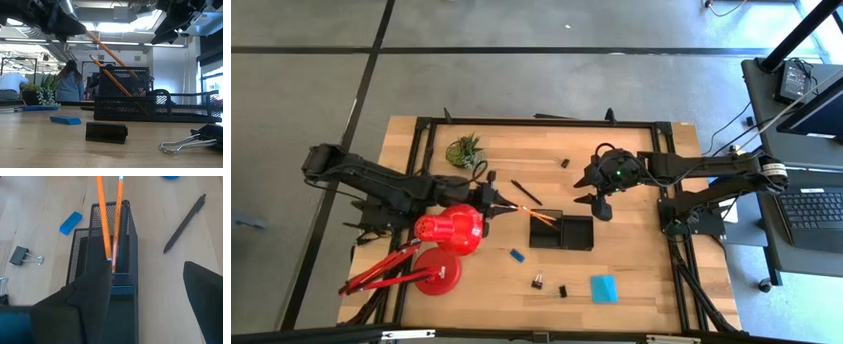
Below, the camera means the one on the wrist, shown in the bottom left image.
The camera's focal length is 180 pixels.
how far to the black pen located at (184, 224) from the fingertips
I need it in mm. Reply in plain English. The separation between the fingertips and the black pen located at (184, 224) measures 245 mm.
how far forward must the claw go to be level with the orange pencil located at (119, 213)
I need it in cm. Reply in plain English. Depth-wise, along the approach, the orange pencil located at (119, 213) lies in front of the fingers by 15.1 cm.
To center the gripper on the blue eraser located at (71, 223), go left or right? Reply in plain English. From the hand's current position, the blue eraser located at (71, 223) is to the left.
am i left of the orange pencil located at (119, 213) nope
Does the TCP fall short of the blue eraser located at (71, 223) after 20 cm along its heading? yep
